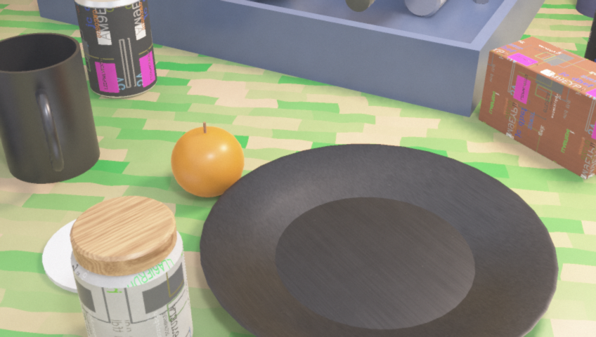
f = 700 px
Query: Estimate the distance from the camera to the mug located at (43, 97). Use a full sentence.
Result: Seen from the camera, the mug located at (43, 97) lies at a depth of 57.1 centimeters.
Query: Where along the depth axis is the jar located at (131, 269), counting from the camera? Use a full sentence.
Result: The camera sees the jar located at (131, 269) at a depth of 40.4 centimeters.
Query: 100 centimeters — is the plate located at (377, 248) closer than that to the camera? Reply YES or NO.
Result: YES
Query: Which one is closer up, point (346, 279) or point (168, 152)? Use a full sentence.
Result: Of the two, point (346, 279) and point (168, 152), the one nearest the camera is point (346, 279).
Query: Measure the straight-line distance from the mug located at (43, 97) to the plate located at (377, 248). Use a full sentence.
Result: The straight-line distance between the mug located at (43, 97) and the plate located at (377, 248) is 29.4 centimeters.
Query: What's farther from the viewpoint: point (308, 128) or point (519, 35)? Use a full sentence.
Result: As for point (308, 128) and point (519, 35), the farther away is point (519, 35).
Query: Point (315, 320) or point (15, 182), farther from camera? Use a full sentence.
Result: Between point (315, 320) and point (15, 182), the one lying at greater depth is point (15, 182).
